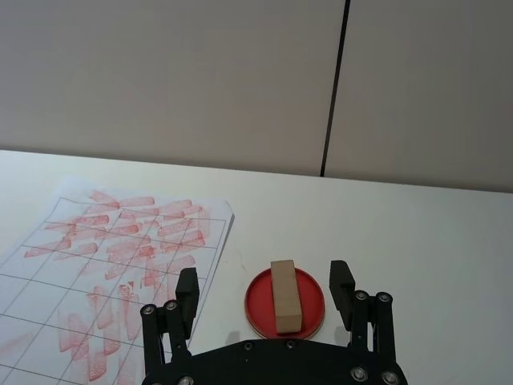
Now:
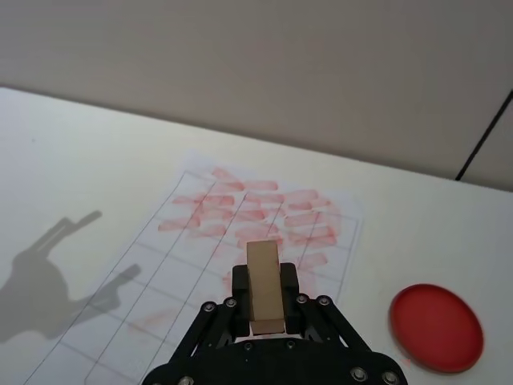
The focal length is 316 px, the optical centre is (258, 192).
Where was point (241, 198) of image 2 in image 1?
[116, 216]
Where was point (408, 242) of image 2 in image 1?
[272, 234]
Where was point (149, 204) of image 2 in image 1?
[18, 234]
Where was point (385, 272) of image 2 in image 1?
[249, 263]
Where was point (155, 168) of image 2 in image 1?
[30, 198]
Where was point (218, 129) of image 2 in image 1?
[106, 158]
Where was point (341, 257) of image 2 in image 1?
[209, 256]
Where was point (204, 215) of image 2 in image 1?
[76, 236]
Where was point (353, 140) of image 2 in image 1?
[229, 152]
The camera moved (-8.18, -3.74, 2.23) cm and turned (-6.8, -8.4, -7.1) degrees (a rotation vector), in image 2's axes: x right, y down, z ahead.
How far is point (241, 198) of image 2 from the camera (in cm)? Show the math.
Same point in image 1: (116, 216)
Lens distortion: small
With the camera's turn undone = (116, 216) rotated by (6.8, 8.4, 7.1) degrees = (169, 164)
Shift in x = 169 - 241 = -72 px
Pixels from centre = 169 - 258 = -89 px
Depth = (focal length · move right - pixels from centre · move ahead) / shift = (316 · (-8.18) - (-89) · 2.23) / (-72) = (-2584.88 - (-198.47)) / (-72) = -2386.41 / (-72) = 33.1 cm
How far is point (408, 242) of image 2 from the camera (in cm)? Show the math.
Same point in image 1: (272, 234)
Lens distortion: small
With the camera's turn undone = (272, 234) rotated by (6.8, 8.4, 7.1) degrees = (316, 201)
Shift in x = 316 - 408 = -92 px
Pixels from centre = 316 - 258 = 58 px
Depth = (focal length · move right - pixels from centre · move ahead) / shift = (316 · (-8.18) - 58 · 2.23) / (-92) = (-2584.88 - 129.34) / (-92) = -2714.22 / (-92) = 29.5 cm
